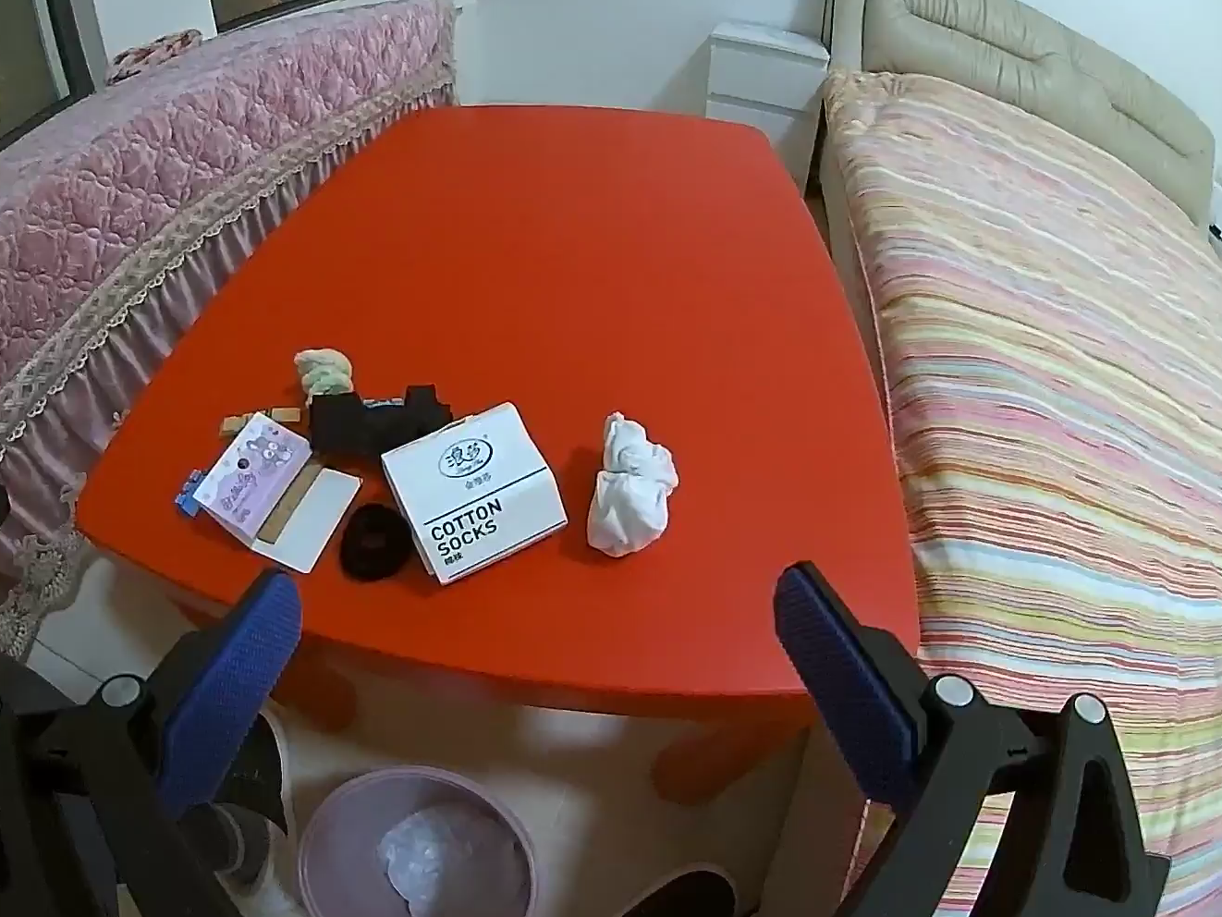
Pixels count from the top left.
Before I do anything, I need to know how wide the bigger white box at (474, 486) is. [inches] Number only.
2.6
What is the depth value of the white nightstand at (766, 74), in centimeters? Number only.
132.1
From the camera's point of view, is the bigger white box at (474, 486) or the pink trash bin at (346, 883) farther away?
pink trash bin
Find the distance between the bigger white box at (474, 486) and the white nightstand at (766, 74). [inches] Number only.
63.9
